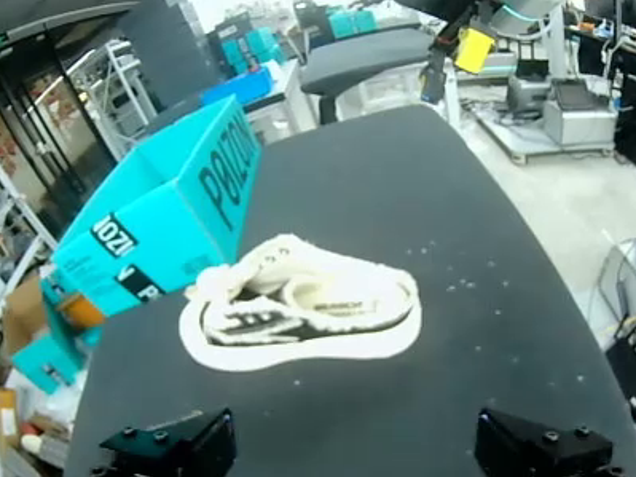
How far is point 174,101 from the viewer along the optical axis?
5.476ft

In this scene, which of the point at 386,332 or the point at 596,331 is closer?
the point at 386,332

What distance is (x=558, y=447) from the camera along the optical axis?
5.2 centimetres

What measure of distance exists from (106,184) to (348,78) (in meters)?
0.985

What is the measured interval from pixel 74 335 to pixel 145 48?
1.556 metres

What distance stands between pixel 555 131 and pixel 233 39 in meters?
1.881

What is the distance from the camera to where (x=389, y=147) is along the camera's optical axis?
593 mm

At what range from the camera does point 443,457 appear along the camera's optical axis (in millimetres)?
206

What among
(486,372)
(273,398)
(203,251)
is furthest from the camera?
(203,251)

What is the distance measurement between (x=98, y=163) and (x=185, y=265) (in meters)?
3.812

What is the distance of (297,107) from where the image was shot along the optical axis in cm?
145.7

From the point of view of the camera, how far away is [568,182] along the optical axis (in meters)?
1.420

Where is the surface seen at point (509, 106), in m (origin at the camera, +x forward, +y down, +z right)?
(2.009, -1.013, 1.311)

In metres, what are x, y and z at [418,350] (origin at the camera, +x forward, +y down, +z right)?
(0.287, 0.101, 0.092)

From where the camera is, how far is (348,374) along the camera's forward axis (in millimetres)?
293

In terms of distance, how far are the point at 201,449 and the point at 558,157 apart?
217.6cm

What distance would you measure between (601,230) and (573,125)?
68.1 cm

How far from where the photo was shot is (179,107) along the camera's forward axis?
1.555m

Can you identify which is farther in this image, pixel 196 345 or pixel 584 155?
pixel 584 155

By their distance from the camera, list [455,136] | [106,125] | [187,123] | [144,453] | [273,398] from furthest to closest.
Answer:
[106,125] > [187,123] > [455,136] > [273,398] > [144,453]

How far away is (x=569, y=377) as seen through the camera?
0.690 ft

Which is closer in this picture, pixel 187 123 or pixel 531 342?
pixel 531 342

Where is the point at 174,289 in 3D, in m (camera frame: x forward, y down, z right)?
(0.483, 0.070, -0.222)
